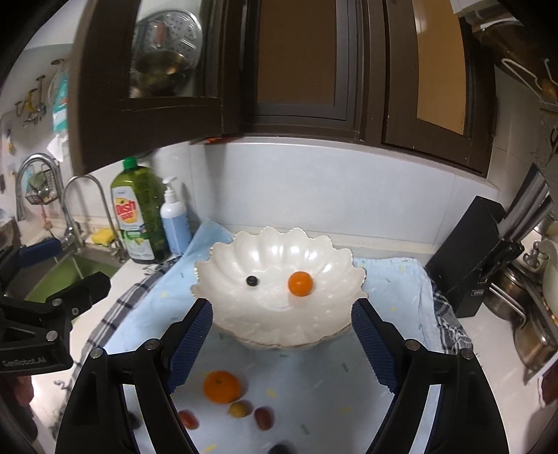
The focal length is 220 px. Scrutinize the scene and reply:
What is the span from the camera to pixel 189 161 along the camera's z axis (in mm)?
418

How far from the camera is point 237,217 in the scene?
1.570 ft

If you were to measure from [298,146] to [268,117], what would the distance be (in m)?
0.181

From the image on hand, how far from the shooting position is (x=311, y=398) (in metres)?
0.221

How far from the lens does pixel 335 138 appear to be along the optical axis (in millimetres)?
438

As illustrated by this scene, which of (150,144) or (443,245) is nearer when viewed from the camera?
(150,144)

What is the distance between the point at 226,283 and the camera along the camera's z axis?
384 mm

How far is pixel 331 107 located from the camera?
45.4cm

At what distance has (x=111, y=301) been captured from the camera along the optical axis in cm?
32.8

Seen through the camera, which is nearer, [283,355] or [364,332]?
[364,332]

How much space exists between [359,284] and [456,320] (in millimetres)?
236

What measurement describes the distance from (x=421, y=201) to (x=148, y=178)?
23.07 inches

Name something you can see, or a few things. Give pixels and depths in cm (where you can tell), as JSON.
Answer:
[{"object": "black knife block", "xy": [481, 258]}, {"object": "white scalloped bowl", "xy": [279, 279], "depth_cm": 41.3}, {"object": "red grape", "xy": [263, 417], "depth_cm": 19.0}, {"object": "small yellow fruit", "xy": [240, 409], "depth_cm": 19.4}, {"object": "blueberry", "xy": [252, 280], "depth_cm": 39.2}, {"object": "small orange fruit", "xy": [300, 284], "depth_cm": 36.5}]

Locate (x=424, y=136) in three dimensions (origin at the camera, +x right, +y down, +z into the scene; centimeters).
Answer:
(33.4, -24.3, 37.7)

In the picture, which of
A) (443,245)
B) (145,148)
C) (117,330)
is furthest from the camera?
(443,245)

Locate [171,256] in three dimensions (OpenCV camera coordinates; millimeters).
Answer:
(-264, 39, 466)

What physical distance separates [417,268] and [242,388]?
1.339 feet

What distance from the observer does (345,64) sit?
0.385 meters
